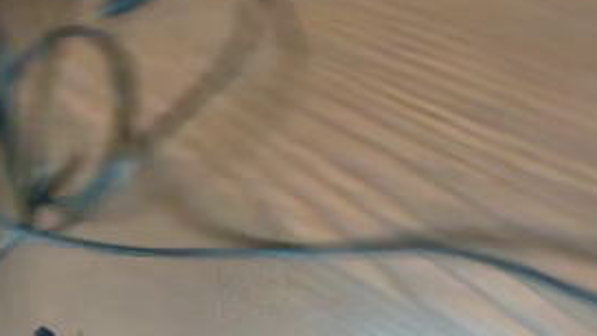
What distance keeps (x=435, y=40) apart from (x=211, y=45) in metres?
0.140

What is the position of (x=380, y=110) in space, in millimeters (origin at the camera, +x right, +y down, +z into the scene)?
(42, -29, 355)

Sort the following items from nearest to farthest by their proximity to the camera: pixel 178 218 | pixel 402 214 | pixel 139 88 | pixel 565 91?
pixel 565 91, pixel 402 214, pixel 178 218, pixel 139 88

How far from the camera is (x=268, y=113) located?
0.393m

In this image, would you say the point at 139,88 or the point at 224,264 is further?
the point at 139,88

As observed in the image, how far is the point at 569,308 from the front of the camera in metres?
0.288

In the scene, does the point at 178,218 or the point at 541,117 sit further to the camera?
the point at 178,218

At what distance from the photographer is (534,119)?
311 mm

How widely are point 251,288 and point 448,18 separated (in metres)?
0.170

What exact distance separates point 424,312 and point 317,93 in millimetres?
128

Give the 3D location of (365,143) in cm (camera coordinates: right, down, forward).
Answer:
(3.4, -1.2, 35.7)

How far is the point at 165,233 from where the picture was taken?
16.40 inches

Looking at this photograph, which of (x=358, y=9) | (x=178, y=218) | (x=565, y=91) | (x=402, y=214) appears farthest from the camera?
(x=178, y=218)

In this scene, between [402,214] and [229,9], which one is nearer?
[402,214]

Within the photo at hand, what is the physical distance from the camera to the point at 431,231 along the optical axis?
12.94 inches

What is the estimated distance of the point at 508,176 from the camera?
1.026ft

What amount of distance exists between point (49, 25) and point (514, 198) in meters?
0.342

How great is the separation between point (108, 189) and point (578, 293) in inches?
11.02

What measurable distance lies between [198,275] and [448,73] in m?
0.172

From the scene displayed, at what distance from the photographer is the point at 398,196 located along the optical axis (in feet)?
1.121

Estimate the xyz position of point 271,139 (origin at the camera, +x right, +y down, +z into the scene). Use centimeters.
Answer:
(-1.3, -1.5, 38.9)

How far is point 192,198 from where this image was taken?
1.347 ft

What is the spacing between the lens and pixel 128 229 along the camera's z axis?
0.432m
